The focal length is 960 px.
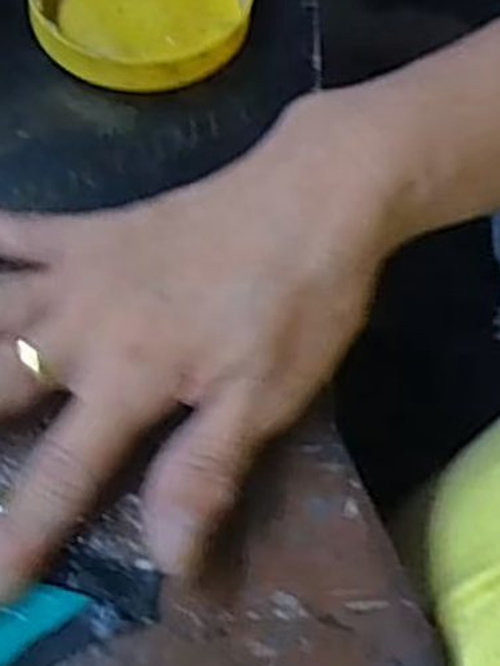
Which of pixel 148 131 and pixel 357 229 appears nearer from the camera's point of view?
pixel 357 229

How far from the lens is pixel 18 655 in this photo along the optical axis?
26.9 cm

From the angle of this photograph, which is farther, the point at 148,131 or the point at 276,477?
the point at 148,131

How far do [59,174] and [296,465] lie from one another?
0.155 metres

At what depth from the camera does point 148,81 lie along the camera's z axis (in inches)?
14.98

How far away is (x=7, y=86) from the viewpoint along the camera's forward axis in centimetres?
39.3

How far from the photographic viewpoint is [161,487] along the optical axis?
26.7 cm

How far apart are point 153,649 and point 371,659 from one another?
6.0cm

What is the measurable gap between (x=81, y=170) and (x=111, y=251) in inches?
3.37

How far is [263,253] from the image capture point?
275mm

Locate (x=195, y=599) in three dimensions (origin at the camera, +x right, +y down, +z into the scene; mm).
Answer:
(-16, 76, 281)

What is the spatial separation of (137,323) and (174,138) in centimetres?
13.1

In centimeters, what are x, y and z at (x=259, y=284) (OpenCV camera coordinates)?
(0.2, -1.4, 27.2)

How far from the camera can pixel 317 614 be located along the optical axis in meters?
0.281

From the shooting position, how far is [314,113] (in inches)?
11.65

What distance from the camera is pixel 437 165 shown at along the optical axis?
0.933 feet

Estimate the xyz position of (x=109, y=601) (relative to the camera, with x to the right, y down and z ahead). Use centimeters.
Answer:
(-4.0, 7.6, 27.8)

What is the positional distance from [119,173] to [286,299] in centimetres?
13.3

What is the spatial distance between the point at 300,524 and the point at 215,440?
0.041 meters

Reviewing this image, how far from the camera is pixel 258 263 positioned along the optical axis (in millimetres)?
275
